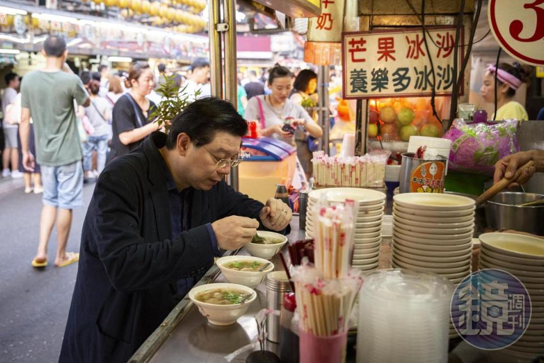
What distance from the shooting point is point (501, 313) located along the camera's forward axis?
1.27 meters

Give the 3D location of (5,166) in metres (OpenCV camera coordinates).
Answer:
(-5.58, -0.30, 10.30)

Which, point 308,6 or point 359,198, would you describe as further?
point 308,6

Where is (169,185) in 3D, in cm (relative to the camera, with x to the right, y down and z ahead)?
(-46, 2, 220)

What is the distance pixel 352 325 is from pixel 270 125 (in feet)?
14.5

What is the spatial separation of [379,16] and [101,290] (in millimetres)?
3110

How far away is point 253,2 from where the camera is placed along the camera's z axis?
13.4 ft

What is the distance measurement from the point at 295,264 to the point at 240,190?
11.6 feet

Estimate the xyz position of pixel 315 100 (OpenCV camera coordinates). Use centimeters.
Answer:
(67, -126, 763)

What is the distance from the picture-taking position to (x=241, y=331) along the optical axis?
5.15 feet

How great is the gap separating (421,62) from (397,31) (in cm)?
30

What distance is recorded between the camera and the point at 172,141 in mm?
2162

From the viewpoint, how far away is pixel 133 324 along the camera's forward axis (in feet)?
6.39

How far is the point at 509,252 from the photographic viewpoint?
1303 millimetres

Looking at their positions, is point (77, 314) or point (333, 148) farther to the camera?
point (333, 148)

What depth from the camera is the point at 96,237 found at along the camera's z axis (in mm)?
1875

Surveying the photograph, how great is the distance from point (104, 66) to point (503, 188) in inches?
438

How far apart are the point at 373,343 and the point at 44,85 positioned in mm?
4657

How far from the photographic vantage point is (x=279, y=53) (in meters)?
26.5

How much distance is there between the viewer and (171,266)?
1.79 meters

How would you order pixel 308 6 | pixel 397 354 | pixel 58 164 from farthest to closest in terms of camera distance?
1. pixel 58 164
2. pixel 308 6
3. pixel 397 354

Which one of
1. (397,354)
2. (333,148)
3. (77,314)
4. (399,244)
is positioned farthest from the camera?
(333,148)

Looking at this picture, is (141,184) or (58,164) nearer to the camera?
(141,184)
